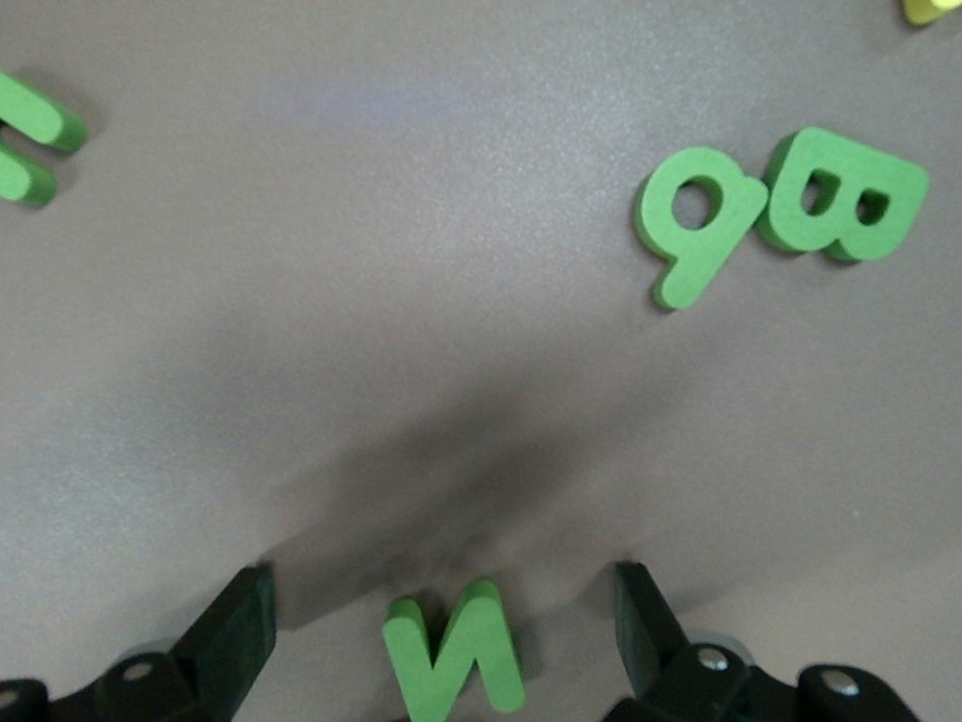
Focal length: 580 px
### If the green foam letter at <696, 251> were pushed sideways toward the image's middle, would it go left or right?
Left.

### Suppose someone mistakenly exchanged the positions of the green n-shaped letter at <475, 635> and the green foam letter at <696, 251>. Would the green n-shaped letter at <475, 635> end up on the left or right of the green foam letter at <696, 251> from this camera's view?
Right.

